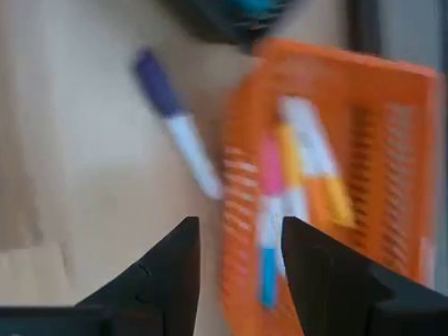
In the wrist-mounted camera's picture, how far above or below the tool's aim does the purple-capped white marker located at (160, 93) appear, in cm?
Up: 2.7 centimetres

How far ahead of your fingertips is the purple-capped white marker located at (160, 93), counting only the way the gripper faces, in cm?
8.7 centimetres

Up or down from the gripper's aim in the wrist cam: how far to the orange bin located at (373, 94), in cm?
Up: 2.2 centimetres

